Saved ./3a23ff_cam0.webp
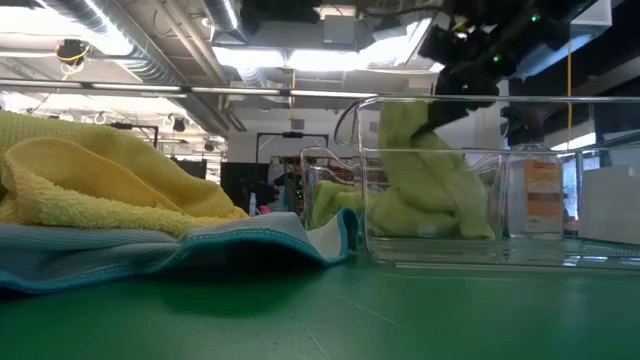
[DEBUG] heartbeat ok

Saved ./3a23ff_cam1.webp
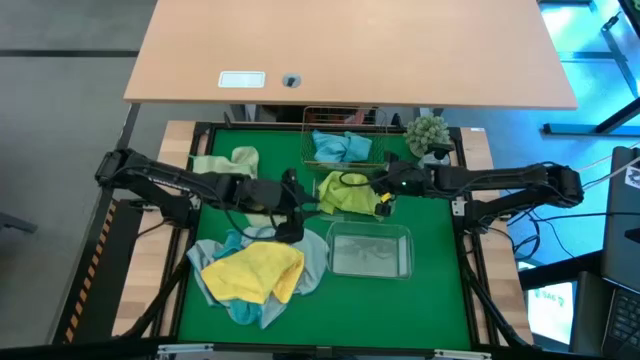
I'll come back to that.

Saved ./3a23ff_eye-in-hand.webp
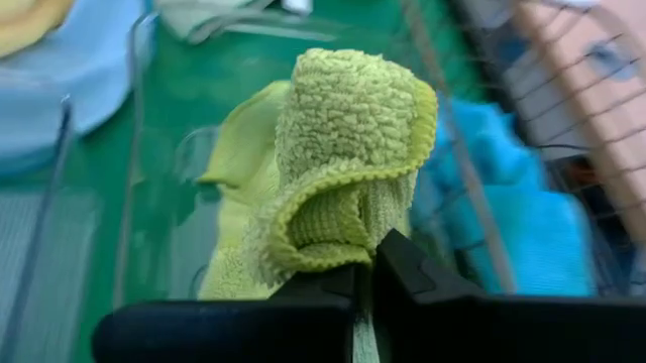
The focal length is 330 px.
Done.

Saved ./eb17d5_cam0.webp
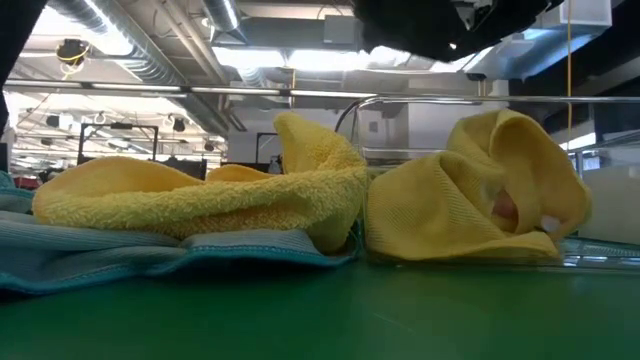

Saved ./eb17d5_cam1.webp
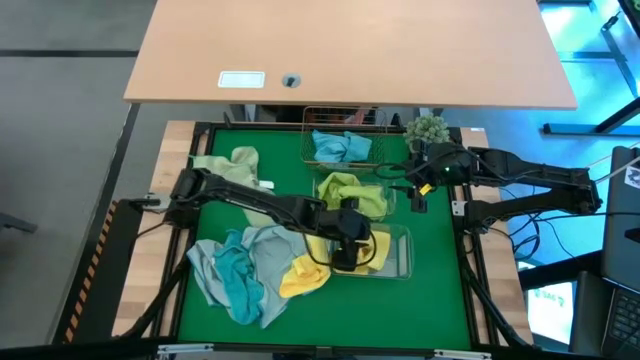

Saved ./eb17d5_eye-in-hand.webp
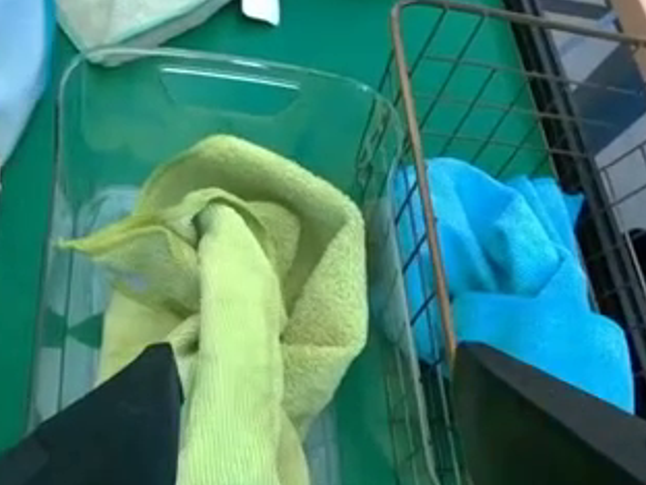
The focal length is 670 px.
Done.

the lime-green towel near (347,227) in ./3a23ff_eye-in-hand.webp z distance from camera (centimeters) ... 8
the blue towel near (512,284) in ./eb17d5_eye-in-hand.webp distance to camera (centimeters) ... 38
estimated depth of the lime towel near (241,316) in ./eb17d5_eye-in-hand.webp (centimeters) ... 29
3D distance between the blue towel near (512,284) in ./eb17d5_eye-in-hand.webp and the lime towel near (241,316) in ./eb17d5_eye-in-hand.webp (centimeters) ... 17
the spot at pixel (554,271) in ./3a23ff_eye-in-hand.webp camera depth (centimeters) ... 23
